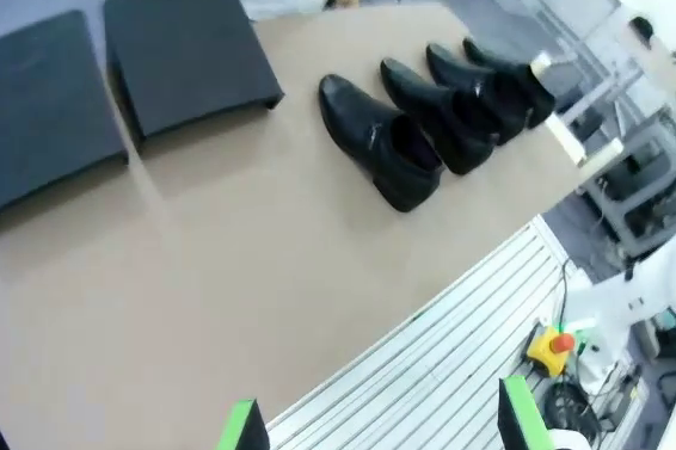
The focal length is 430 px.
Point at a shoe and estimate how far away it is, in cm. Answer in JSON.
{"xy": [370, 131], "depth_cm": 61.2}
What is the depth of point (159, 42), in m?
0.482
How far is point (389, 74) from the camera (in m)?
0.743
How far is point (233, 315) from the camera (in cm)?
50.7
